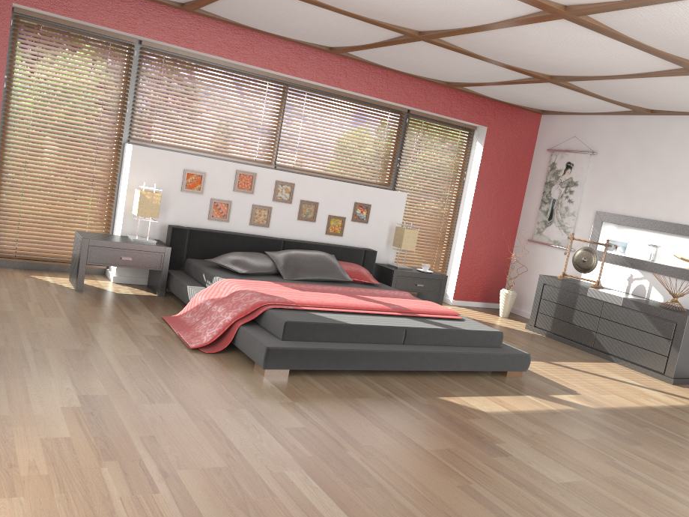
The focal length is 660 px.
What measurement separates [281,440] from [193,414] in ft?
1.50

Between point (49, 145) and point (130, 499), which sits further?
point (49, 145)

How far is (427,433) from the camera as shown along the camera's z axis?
3.45 m

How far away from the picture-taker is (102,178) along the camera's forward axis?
582 centimetres

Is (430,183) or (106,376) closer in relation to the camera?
(106,376)

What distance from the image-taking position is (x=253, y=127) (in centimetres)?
642

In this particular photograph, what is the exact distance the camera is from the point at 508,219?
806 centimetres

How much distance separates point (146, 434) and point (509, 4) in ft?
9.97

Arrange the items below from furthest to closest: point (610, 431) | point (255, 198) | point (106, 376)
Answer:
point (255, 198), point (610, 431), point (106, 376)

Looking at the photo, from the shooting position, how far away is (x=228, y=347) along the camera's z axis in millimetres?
4398

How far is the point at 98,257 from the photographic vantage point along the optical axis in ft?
17.2

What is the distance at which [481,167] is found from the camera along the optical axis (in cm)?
770

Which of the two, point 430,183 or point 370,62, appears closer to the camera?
point 370,62

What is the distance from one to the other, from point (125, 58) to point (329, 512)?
468 centimetres

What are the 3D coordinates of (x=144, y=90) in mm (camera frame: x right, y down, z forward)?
(-1763, -1485, 5885)

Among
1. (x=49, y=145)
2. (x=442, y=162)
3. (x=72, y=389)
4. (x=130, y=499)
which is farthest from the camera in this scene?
(x=442, y=162)

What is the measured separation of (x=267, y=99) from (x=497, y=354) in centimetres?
333

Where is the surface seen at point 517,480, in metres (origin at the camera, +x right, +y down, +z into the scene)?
(0.80, 1.02, 3.05)

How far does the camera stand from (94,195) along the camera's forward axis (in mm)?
5838

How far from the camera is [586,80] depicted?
5477mm

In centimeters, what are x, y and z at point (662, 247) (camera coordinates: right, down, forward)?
(323, -11, 677)

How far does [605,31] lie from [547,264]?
4.04 meters

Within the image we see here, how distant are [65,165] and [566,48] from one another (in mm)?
4100
